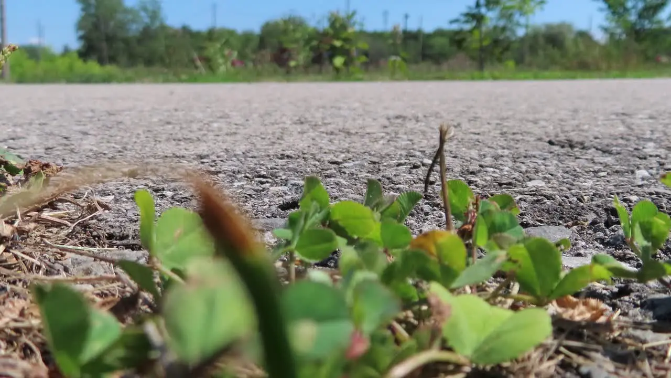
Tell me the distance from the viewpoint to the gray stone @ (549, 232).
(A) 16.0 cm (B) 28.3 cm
B
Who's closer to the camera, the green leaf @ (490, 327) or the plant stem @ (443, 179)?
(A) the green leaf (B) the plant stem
A
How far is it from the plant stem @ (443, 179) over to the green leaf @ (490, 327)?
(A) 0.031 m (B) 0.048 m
B
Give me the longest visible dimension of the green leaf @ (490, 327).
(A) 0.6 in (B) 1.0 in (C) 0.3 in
B
